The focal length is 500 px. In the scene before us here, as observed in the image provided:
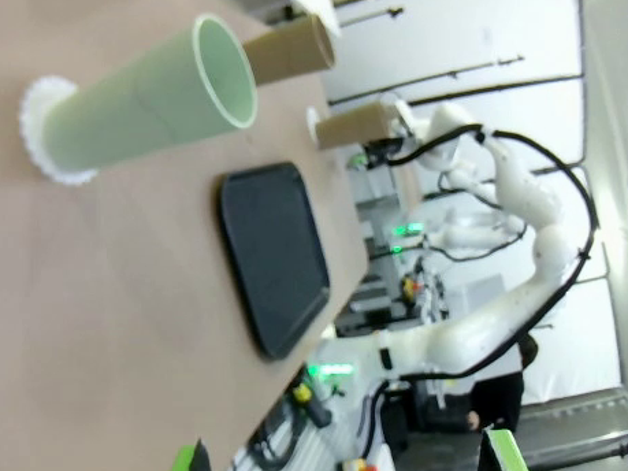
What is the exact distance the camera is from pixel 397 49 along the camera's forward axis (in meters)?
3.796

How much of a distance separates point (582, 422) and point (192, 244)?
4.501 m

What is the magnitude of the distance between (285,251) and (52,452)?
0.524m

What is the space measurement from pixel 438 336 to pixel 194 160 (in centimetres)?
76.0

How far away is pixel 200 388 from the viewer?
494mm

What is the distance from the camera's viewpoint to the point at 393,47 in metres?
3.792

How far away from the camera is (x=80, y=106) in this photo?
0.348 m

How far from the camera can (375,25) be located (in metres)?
3.756

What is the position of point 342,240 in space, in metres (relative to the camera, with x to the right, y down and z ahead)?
(0.066, 0.010, 1.137)

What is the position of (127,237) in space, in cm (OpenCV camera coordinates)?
(-17.3, 0.0, 44.4)

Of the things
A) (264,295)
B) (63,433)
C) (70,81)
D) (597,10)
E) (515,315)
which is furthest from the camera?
(597,10)

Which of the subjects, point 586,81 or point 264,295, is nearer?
point 264,295

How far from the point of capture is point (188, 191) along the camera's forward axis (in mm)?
562

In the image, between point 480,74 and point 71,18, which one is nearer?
point 71,18

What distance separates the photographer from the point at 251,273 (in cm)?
65.9

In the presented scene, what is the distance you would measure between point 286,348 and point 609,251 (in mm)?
4625

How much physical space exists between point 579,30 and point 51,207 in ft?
14.031

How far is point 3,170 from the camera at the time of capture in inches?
12.53

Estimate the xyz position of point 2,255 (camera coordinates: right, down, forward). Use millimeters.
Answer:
(-219, 10, 304)

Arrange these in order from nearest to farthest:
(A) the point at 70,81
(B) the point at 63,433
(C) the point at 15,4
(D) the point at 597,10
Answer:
(B) the point at 63,433
(C) the point at 15,4
(A) the point at 70,81
(D) the point at 597,10

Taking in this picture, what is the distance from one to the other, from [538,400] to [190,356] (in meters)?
4.658

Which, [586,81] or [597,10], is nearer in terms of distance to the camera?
[597,10]

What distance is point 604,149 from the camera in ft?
13.425
